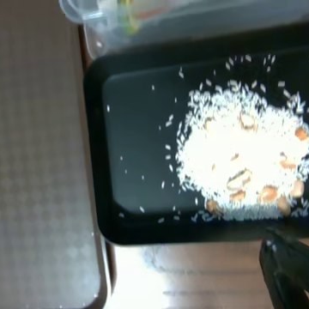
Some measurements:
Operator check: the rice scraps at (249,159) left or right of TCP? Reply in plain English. Right.
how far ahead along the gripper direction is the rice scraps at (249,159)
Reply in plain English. Estimated 18.0 cm.
